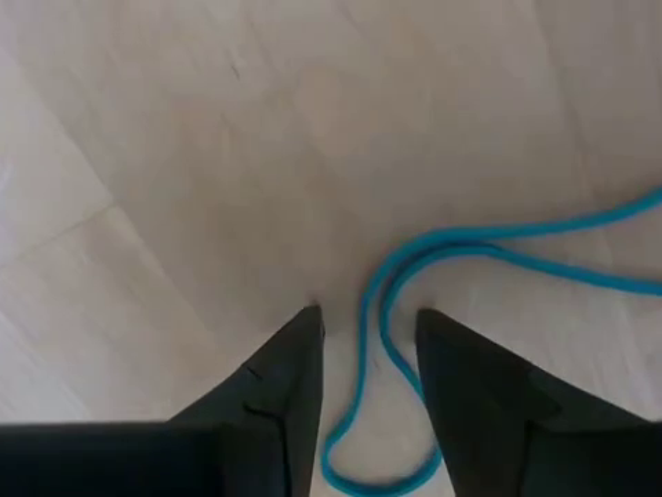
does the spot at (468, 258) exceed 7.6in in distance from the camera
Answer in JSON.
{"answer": false}
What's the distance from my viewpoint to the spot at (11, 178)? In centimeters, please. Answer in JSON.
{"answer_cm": 9.4}
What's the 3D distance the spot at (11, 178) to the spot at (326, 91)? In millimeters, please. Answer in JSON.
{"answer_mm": 69}
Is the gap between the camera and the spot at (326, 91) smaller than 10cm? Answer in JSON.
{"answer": true}
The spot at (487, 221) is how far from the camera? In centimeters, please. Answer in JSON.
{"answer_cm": 9.0}
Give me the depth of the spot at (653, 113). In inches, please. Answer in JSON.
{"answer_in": 3.1}
